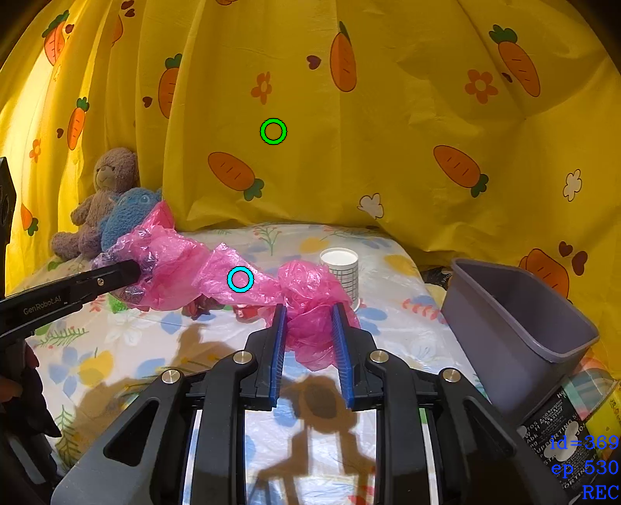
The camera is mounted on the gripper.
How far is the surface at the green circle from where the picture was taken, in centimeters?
48.2
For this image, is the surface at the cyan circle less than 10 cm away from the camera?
No.
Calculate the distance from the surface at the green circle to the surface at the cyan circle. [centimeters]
44.3
